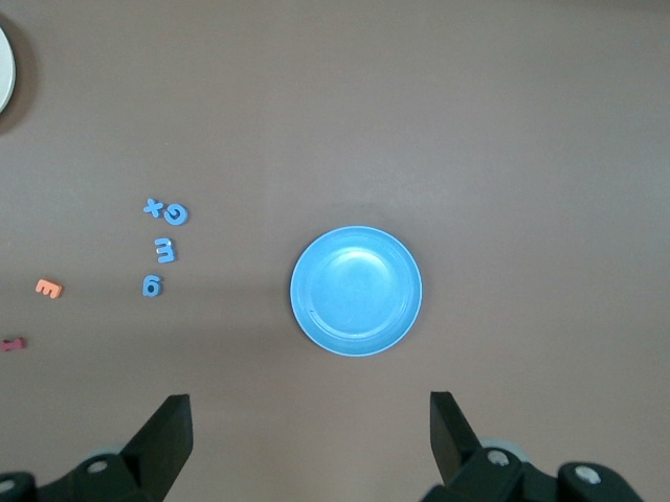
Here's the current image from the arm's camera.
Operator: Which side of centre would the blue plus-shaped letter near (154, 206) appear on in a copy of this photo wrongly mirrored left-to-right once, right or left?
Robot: Right
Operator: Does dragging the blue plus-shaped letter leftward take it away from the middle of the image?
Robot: Yes
